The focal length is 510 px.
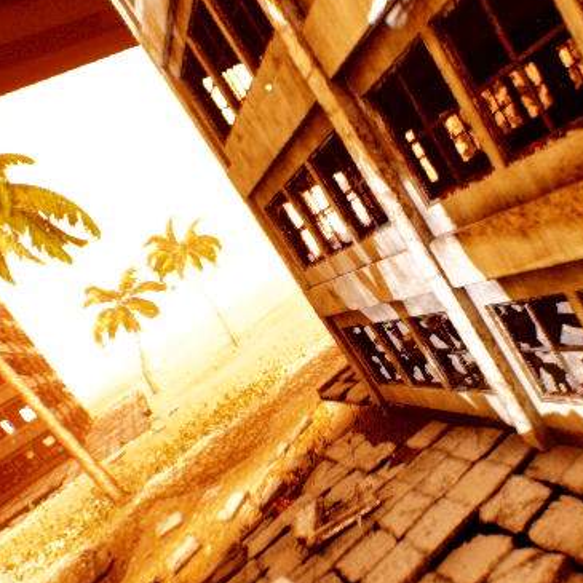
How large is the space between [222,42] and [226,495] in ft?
41.8

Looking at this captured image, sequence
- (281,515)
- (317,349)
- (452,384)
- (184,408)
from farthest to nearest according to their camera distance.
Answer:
(184,408) → (317,349) → (281,515) → (452,384)

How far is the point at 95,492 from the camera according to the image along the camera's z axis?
72.4ft

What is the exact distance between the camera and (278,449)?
52.2ft

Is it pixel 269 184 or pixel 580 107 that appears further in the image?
pixel 580 107

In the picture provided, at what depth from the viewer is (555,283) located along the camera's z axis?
5.08 m

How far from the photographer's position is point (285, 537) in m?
9.52

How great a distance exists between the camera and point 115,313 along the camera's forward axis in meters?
45.7

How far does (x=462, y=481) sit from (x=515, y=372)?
1848 mm

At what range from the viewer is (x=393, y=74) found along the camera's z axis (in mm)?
5592

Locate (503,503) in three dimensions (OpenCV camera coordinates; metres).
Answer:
(2.75, 2.74, 6.14)

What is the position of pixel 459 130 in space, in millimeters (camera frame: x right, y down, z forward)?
(17123, -16219, 49957)

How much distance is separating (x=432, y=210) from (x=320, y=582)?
18.0ft

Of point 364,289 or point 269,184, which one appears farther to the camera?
point 269,184

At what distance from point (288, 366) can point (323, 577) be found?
16793mm

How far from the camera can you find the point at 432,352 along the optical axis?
27.4ft

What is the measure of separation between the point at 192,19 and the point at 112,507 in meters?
17.1

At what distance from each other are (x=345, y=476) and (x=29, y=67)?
21802 millimetres

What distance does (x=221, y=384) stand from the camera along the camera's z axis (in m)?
30.6

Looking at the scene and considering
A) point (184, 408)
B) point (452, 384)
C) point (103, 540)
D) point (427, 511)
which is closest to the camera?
point (427, 511)

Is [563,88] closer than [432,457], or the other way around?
[432,457]

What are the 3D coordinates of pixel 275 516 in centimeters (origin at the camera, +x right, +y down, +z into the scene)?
(-28, 505, 1146)

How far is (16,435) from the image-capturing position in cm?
3685
